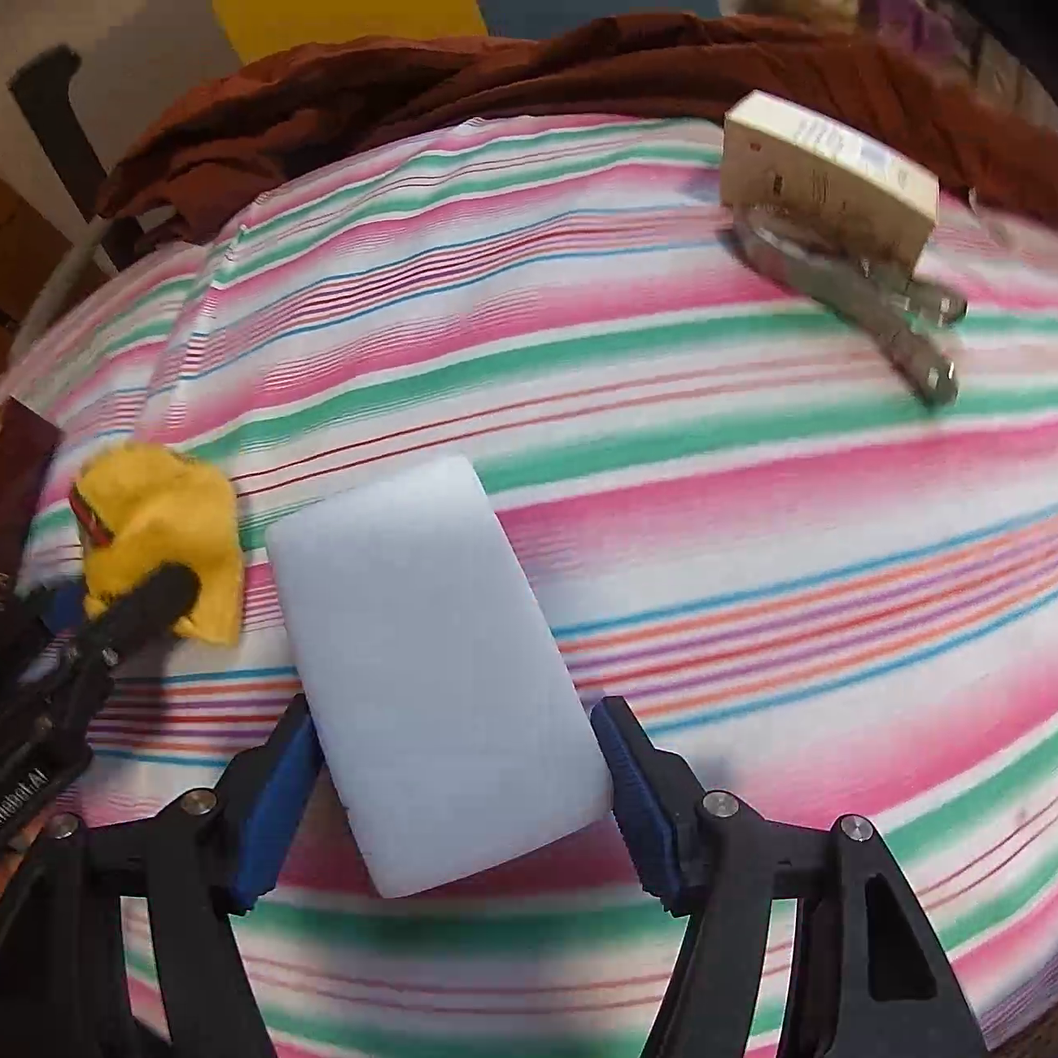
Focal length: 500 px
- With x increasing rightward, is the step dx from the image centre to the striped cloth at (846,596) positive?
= yes
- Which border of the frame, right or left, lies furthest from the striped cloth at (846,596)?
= left
